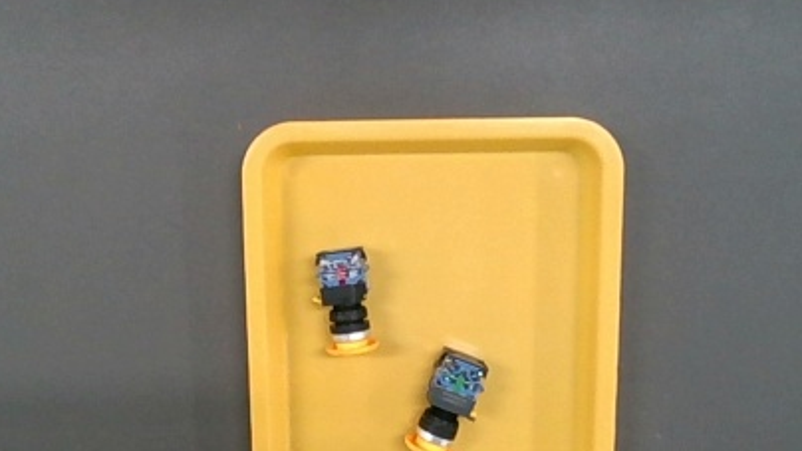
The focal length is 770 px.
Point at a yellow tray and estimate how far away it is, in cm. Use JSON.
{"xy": [487, 219], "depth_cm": 56.8}
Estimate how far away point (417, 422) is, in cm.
59.2
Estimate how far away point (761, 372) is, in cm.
56.6
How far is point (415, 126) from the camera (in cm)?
53.6
